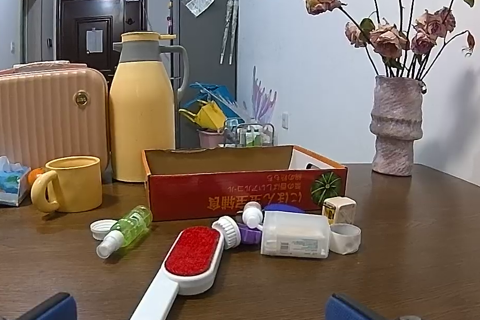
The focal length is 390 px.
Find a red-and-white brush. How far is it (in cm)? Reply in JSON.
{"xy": [187, 270], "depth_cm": 38.2}
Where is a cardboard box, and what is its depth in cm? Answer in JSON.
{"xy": [199, 183], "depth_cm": 58.0}
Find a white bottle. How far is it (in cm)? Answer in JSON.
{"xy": [289, 235], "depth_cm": 45.7}
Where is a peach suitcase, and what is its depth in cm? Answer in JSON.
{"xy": [34, 114], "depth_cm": 72.3}
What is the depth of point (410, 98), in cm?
80.7
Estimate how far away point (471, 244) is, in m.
0.487
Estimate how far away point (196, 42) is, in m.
3.188
